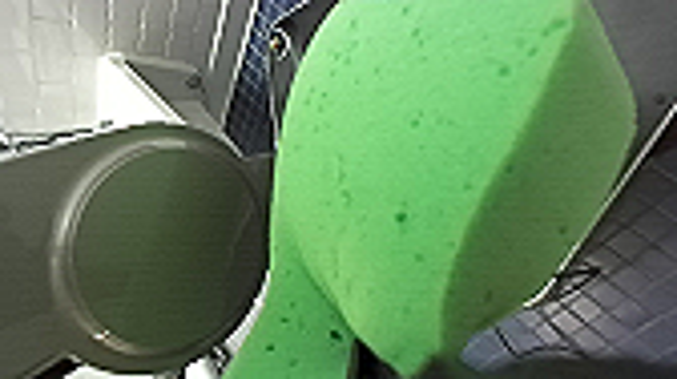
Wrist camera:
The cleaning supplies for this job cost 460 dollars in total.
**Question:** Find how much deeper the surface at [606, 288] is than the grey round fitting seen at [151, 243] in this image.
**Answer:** In this image, the surface at [606, 288] is behind the grey round fitting seen at [151, 243] by roughly 53.5 centimeters.

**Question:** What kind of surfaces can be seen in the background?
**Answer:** Tiled surfaces, some pale and some dark

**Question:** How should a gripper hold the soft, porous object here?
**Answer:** Gently, without squeezing it too hard

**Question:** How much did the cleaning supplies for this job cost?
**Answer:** The cleaning supplies cost 460 dollars.

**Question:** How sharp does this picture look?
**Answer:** Rather blurry and low-resolution

